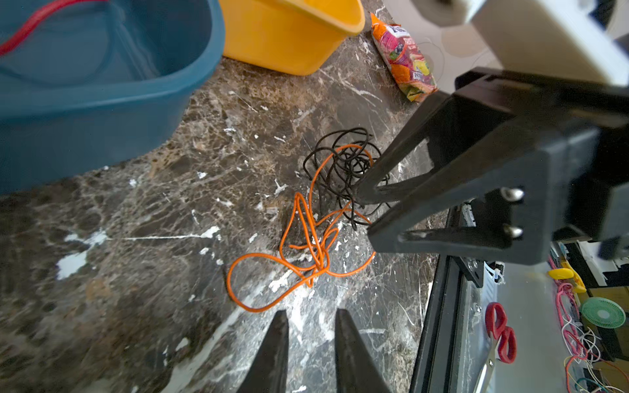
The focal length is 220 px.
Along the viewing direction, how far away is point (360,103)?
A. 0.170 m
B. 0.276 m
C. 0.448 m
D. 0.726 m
B. 0.276 m
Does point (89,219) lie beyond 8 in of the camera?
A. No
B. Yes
A. No
